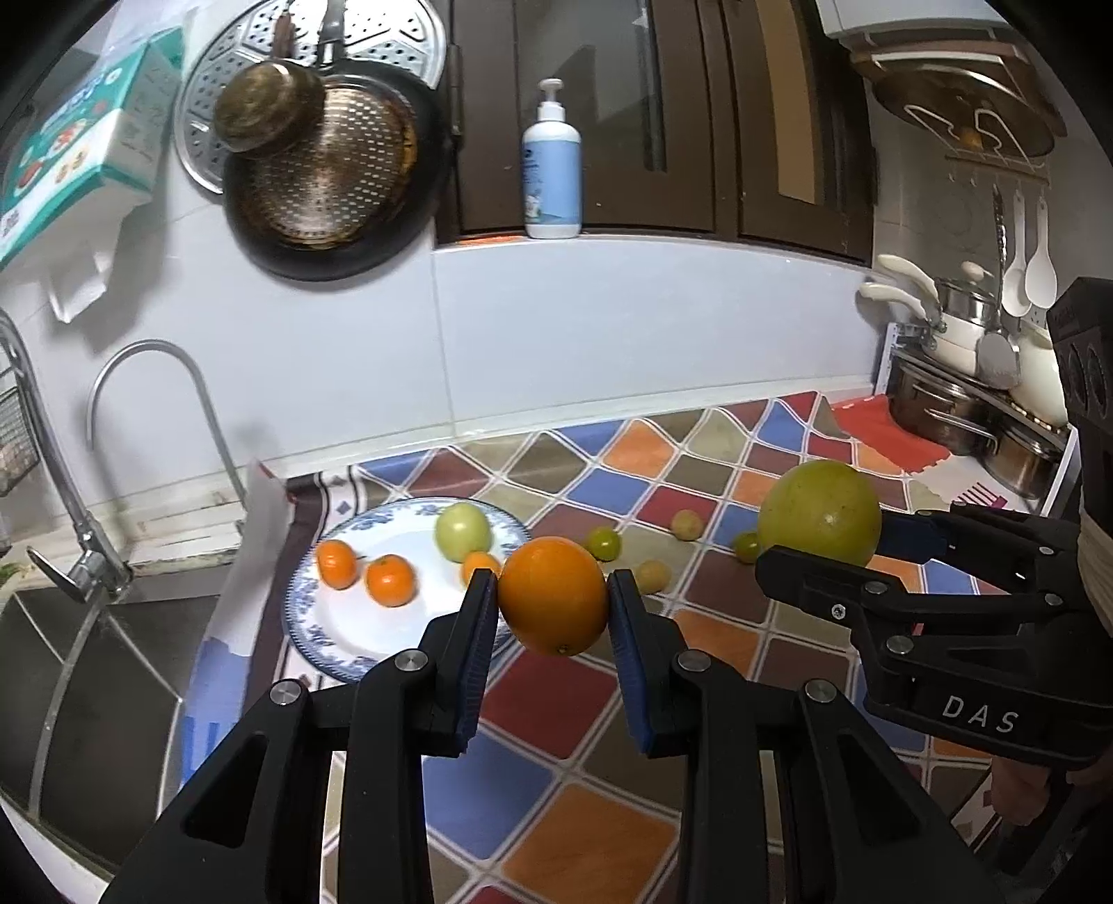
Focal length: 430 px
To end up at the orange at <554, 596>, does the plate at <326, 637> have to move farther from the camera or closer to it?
closer

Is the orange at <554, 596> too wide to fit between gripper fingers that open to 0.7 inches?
yes

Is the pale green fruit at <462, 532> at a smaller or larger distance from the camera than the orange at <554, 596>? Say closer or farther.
farther

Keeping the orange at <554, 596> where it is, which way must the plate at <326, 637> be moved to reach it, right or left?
right

